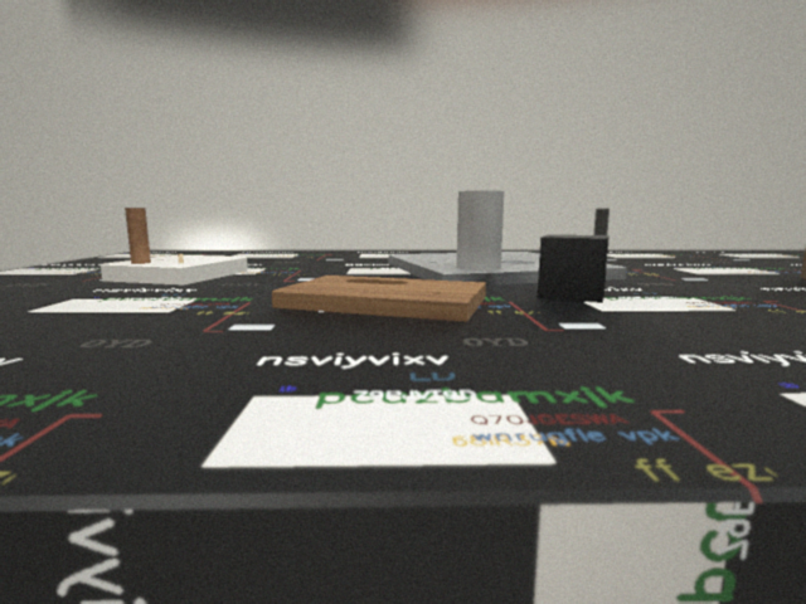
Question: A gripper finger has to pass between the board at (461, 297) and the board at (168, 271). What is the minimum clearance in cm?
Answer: 11.6 centimeters.

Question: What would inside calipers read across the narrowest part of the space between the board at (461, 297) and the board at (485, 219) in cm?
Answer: 3.4 centimeters.

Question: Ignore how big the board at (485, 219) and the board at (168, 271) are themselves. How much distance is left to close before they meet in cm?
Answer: 14.8 centimeters.

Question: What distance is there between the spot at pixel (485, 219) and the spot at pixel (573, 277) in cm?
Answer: 9.5 centimeters.

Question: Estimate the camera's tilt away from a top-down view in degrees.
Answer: 79°.

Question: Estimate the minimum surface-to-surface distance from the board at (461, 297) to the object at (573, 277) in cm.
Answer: 3.4 centimeters.

